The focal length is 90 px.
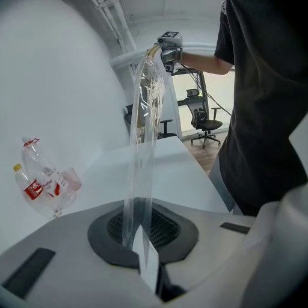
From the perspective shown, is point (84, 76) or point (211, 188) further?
point (84, 76)

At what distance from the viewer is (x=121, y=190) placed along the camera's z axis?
29.8 centimetres

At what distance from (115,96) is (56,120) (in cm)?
114.9

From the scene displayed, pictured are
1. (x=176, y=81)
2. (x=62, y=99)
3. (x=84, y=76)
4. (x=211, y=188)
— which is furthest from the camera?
(x=176, y=81)

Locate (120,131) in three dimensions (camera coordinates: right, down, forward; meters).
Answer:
(-0.449, -0.312, 1.159)

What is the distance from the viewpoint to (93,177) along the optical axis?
1.272 feet

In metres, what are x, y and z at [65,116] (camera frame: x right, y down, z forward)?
(-0.471, -0.211, 0.331)

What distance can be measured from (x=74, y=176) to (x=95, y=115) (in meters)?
0.549

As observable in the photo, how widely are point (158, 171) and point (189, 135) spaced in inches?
88.09

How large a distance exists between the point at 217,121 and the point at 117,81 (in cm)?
216.7

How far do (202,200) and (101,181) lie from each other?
0.392 metres

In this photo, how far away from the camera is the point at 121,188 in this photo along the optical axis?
309mm

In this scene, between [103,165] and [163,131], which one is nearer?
[103,165]

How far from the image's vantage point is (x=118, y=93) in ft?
4.366

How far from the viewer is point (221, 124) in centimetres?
159.0

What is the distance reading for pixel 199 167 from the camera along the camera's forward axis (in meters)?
0.330

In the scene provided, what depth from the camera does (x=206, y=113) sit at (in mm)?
1823

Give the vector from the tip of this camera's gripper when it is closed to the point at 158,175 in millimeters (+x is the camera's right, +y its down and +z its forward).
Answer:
(30, 25, 223)

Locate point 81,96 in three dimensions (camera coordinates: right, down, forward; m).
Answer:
(-0.510, -0.437, 0.470)

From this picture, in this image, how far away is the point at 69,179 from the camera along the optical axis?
0.293 metres

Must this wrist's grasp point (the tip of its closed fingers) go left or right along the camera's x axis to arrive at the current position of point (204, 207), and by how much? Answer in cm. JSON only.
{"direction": "right", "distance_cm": 13.9}

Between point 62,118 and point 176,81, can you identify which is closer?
point 62,118

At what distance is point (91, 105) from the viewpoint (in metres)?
0.587

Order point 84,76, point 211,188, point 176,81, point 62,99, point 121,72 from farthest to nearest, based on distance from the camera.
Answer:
point 176,81 > point 121,72 > point 84,76 > point 62,99 > point 211,188

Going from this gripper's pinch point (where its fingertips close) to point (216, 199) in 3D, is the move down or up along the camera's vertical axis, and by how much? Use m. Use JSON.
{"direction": "down", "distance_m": 0.066}

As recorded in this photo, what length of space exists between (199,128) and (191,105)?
0.572 meters

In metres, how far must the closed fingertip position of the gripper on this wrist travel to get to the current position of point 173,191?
0.175
